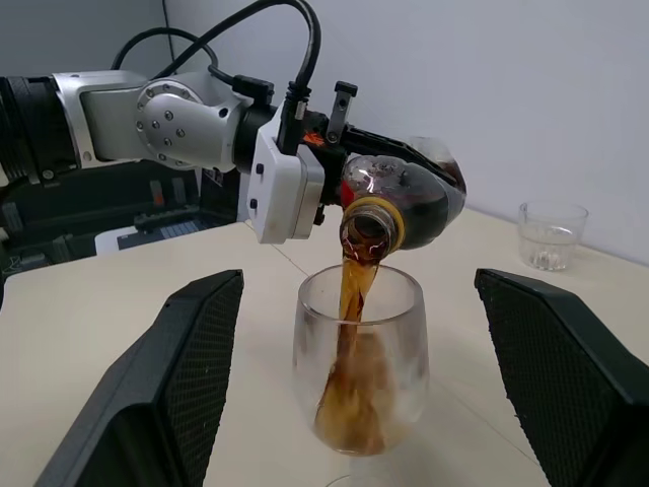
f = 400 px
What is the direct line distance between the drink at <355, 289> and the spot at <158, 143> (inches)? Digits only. 6
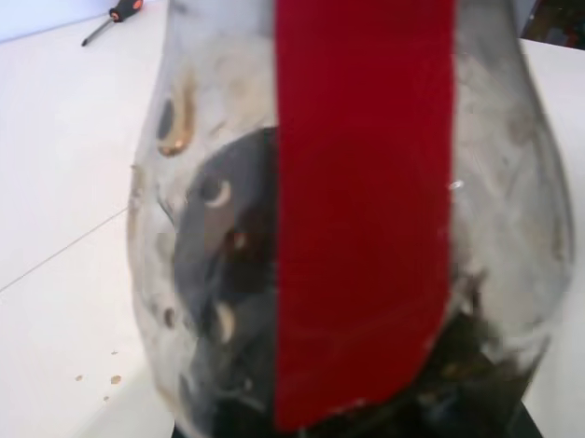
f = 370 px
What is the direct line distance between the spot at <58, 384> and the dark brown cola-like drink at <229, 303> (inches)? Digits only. 4
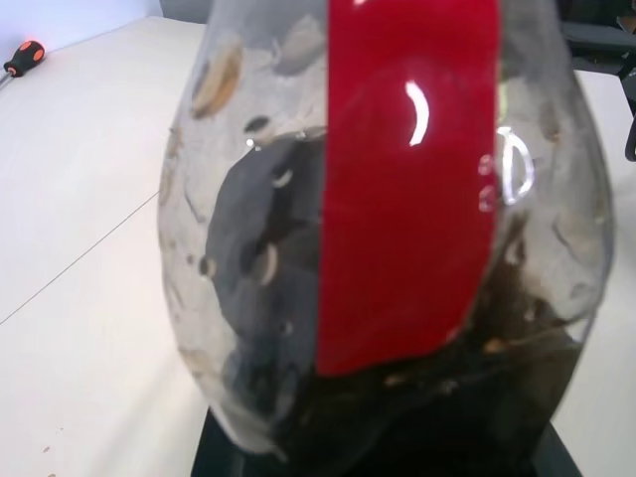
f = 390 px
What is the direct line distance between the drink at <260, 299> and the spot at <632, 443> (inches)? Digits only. 7
